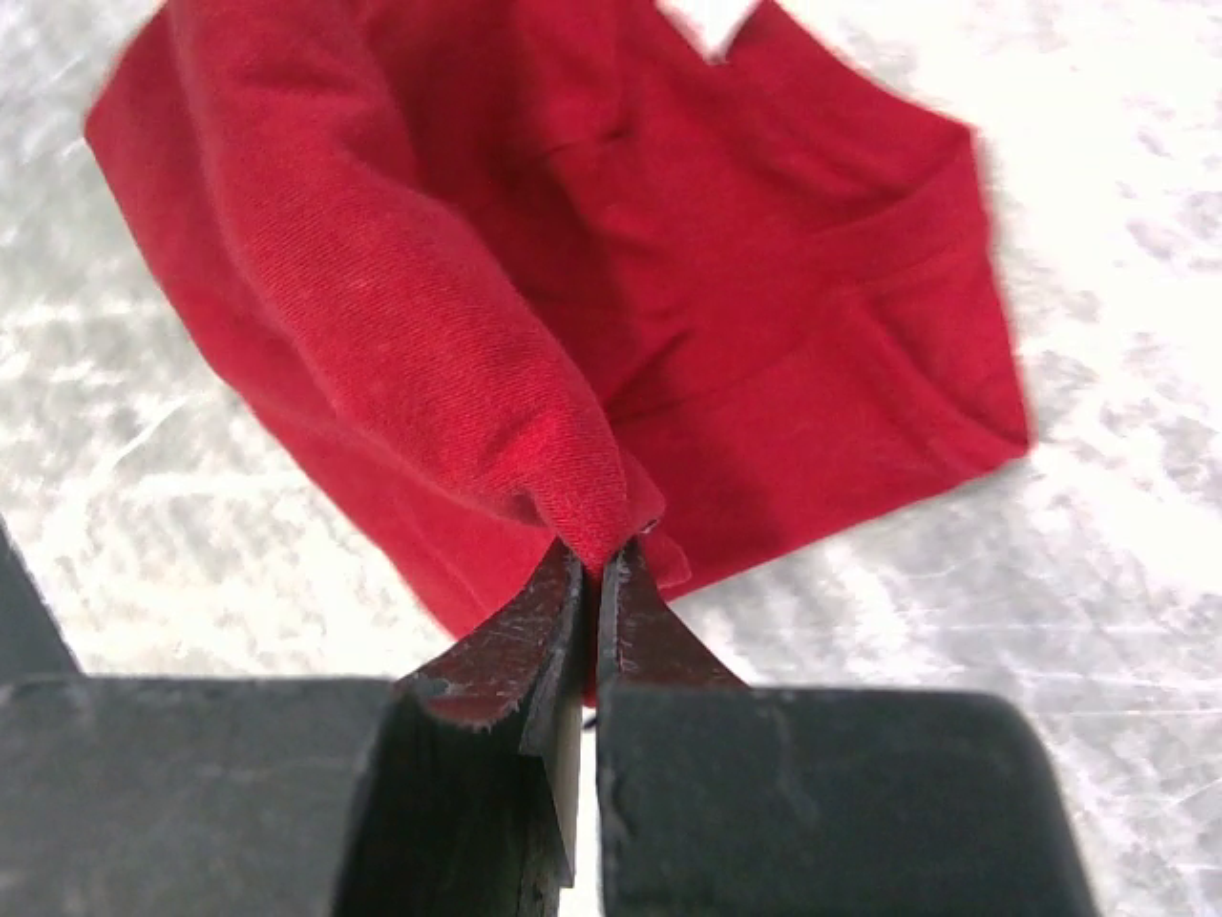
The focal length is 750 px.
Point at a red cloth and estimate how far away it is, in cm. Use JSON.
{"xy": [537, 272], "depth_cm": 25.5}
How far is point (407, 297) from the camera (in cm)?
14.3
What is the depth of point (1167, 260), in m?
0.209
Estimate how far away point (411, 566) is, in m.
0.272
